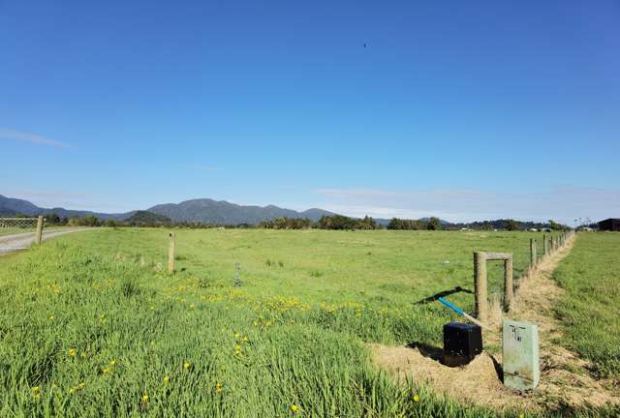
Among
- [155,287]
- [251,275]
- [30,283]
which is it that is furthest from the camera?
[251,275]

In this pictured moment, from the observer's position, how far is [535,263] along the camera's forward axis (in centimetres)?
1761

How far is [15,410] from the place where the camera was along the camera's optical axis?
3.33 m

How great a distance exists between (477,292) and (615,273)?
564 inches

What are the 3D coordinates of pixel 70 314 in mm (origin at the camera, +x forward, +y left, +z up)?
(6629, 4692, -2076)

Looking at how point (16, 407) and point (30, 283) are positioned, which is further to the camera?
point (30, 283)

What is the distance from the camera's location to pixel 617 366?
18.5 ft

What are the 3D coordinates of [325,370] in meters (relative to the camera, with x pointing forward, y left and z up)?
(4.22, -0.20, -2.01)

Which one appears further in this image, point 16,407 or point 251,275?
point 251,275

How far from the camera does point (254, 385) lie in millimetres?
3941

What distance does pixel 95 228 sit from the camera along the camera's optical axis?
5294 centimetres

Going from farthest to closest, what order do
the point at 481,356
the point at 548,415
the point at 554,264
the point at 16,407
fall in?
the point at 554,264 > the point at 481,356 > the point at 548,415 > the point at 16,407

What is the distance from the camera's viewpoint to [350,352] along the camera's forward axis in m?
5.24

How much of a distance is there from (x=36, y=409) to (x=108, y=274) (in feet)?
27.6

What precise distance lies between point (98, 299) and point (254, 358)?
5.31 metres

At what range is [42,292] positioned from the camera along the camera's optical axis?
27.0 feet

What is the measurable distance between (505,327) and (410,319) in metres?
2.90

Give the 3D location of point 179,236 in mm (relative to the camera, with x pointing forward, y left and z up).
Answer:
(57594, 22153, -4694)

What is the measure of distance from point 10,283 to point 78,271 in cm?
187

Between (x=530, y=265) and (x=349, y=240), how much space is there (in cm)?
3669

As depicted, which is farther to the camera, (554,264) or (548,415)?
(554,264)

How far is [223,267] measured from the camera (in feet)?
68.2

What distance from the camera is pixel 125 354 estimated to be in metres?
4.82
